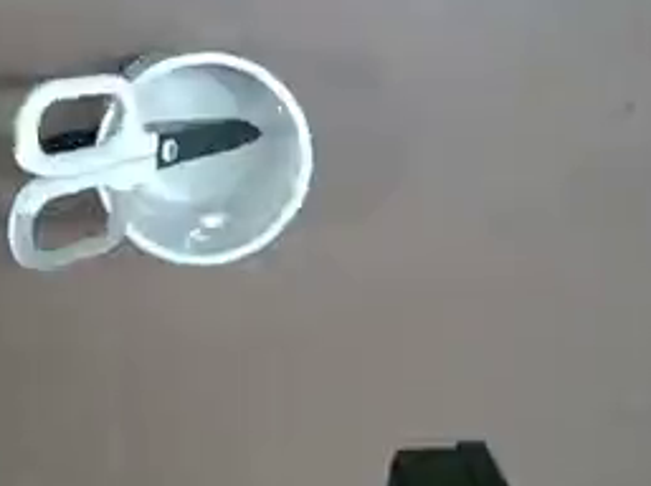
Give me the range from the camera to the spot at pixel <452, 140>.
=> 54.1 centimeters.
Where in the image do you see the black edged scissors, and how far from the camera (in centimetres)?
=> <97, 170>, 39.5 centimeters
